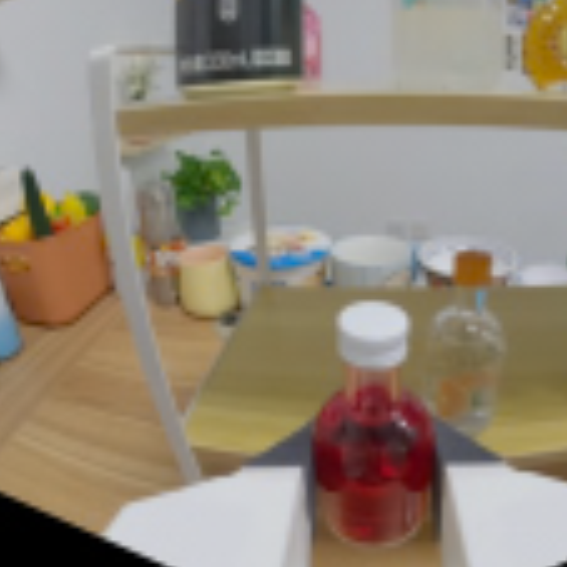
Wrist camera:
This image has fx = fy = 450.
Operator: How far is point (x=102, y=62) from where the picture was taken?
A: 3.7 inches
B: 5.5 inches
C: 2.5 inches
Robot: B
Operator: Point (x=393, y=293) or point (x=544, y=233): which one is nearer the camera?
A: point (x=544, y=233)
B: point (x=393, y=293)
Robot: B
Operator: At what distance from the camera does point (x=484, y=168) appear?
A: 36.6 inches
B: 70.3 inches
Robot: B
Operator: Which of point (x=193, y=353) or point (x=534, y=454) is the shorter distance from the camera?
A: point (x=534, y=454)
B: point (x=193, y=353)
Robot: A
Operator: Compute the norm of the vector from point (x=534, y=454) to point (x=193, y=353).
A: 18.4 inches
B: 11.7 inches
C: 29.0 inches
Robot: A
